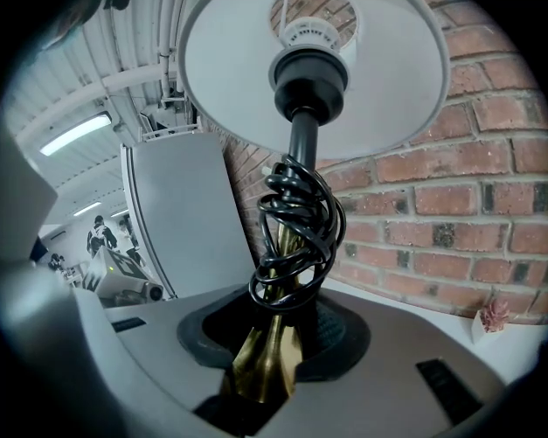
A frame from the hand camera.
In this picture, how far from the camera is pixel column 163, row 250? Report lengths in centimetres.
54.3 cm.
Estimate how far from the lens pixel column 182, row 184 is. Report lengths in centimetres.
58.7 cm.
Range to pixel column 227, row 241? Report lengths in centimetres.
71.8 cm.
Let me know the depth of pixel column 246, row 149. Report lengths in centimetres.
58.1 cm.
